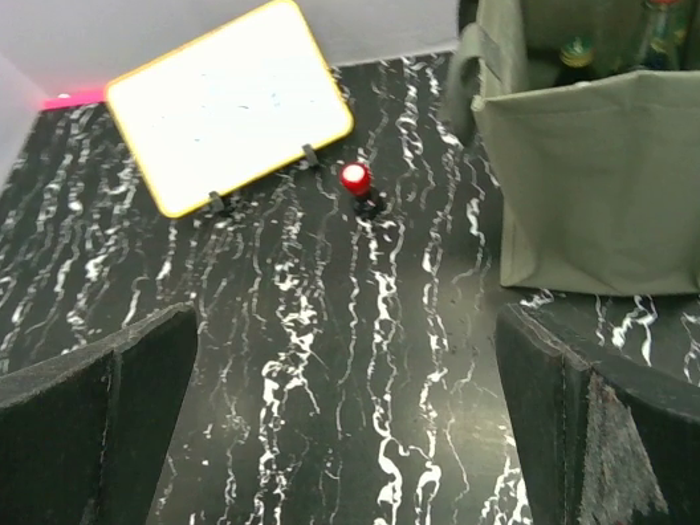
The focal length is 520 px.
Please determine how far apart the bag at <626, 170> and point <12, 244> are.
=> 885 mm
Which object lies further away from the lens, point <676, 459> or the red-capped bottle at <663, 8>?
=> The red-capped bottle at <663, 8>
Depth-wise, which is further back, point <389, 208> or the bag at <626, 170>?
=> Point <389, 208>
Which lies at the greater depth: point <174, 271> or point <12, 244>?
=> Point <12, 244>
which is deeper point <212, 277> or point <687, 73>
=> Point <212, 277>
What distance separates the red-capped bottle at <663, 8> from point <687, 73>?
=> 96 mm
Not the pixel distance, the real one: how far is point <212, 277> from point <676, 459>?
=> 683 mm
